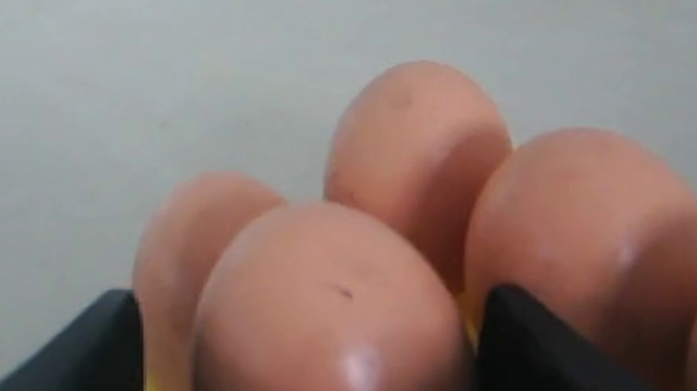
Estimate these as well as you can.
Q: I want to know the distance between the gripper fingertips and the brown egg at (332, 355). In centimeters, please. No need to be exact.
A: 2
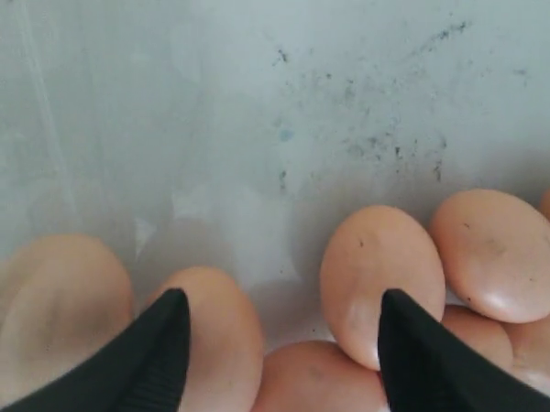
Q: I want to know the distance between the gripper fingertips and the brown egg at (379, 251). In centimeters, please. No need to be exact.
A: 4
